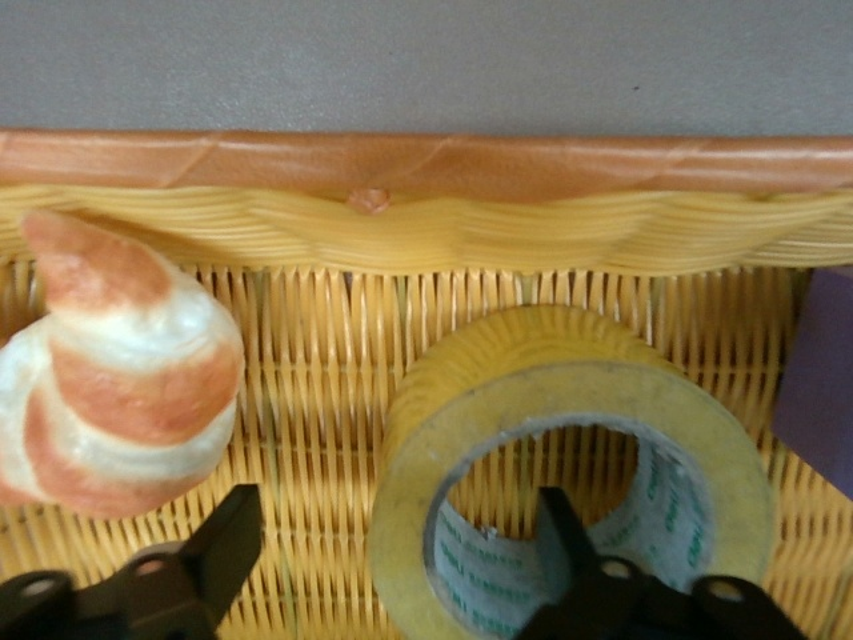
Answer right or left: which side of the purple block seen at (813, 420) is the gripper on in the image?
Left
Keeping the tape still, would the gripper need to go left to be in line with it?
No
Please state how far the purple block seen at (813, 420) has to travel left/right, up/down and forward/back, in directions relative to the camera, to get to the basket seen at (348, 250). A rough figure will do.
Left: 14 centimeters / up: 5 centimeters / back: 1 centimeter
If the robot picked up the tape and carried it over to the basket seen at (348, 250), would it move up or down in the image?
Up
